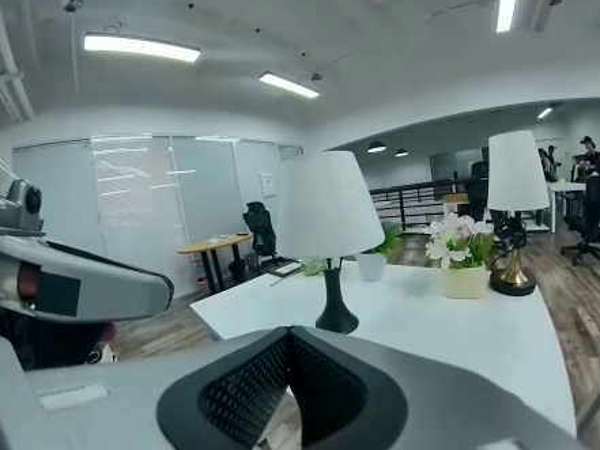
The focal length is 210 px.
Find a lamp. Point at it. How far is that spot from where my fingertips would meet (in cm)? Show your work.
Where the fingertips would meet: at (279, 326), depth ≈ 10.7 cm
Lamp: at (328, 218), depth ≈ 31.0 cm
Ahead = object depth - fingertip depth = 31.0 - 10.7 = 20.3 cm
Right of the fingertips ≈ 6.2 cm
Down from the fingertips ≈ -7.1 cm
Distance = √(ahead² + right² + down²) = √(20.3² + 6.2² + (-7.1)²) = 22.4 cm
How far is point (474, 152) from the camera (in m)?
2.970
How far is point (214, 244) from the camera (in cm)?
215.5
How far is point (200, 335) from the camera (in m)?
1.666
